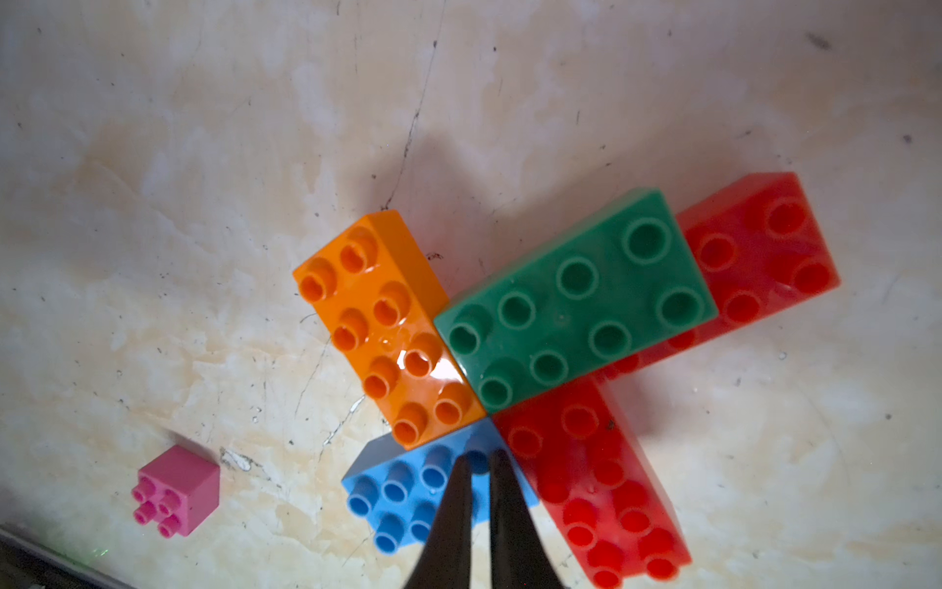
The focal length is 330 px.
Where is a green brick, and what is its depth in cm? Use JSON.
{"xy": [606, 291], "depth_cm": 7.9}
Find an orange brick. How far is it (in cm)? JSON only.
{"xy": [371, 287], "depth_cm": 9.4}
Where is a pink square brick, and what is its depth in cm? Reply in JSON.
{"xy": [174, 492], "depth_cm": 17.5}
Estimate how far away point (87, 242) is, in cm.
16.7
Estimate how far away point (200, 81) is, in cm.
13.1
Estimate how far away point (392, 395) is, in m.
0.10
